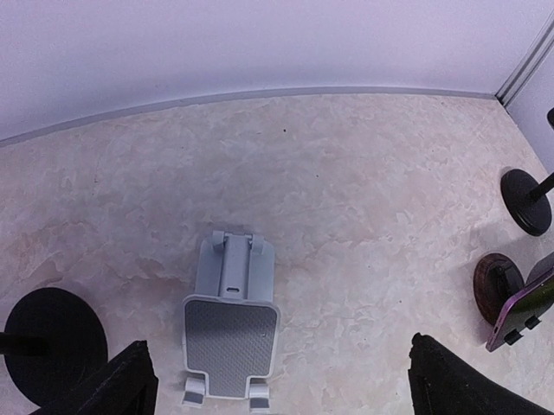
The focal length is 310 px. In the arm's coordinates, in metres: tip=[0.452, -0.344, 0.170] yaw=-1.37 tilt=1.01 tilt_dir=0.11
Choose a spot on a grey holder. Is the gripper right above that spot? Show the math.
Grey holder: at (231, 317)
Where the gripper would land: (256, 367)
Error right in the image: about -0.018 m
Error up in the image: about 0.031 m
Image right, in the arm's axes = (cos(yaw), sin(yaw)) = (cos(-1.37), sin(-1.37)) = (0.199, -0.980)
Image up, in the arm's axes = (-sin(yaw), cos(yaw)) = (0.980, 0.199)
Move = error right * image right + error up * image up = -0.018 * (0.199, -0.980) + 0.031 * (0.980, 0.199) = (0.027, 0.024) m
Goal = tip + move = (0.452, -0.344) + (0.027, 0.024) = (0.479, -0.320) m
Distance to move = sqrt(0.027^2 + 0.024^2) = 0.036 m
Lined up (within 0.02 m)? 0.036 >= 0.02, so no
